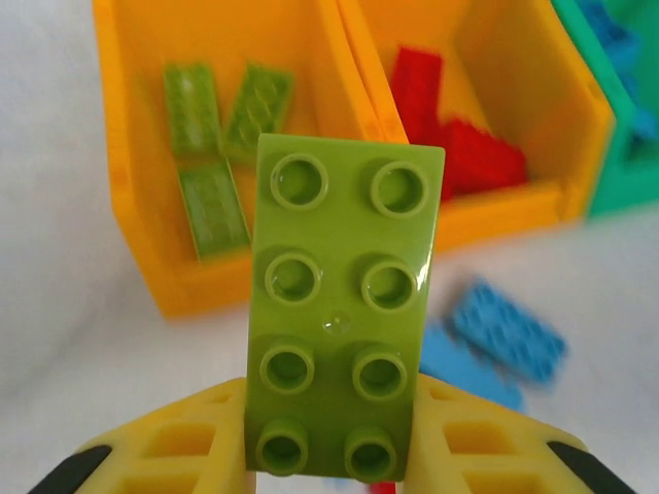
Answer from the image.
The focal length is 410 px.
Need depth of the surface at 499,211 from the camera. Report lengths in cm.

22.0 centimeters

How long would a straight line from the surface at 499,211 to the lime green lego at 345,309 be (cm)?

18.1 centimeters

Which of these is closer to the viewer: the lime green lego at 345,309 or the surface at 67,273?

The lime green lego at 345,309

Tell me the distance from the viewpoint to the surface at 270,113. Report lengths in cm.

24.5 centimeters

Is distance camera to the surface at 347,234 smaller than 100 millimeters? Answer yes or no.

Yes

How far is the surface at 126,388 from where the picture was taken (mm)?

216 millimeters

